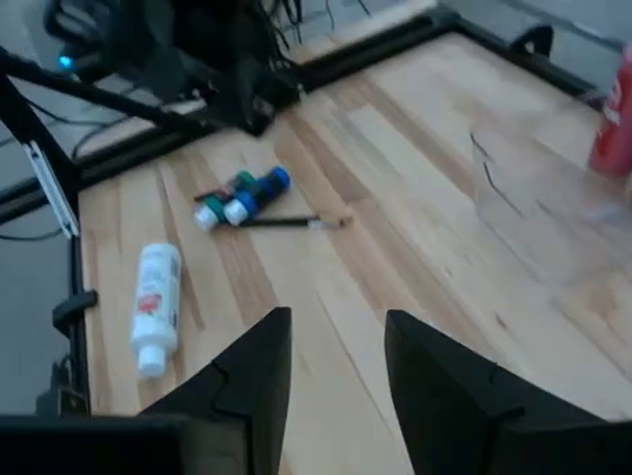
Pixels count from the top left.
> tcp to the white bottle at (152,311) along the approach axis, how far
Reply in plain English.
Roughly 0.333 meters ahead of the tips.
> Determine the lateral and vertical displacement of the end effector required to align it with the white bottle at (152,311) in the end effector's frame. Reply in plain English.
Go 0.167 meters left and 0.175 meters down.
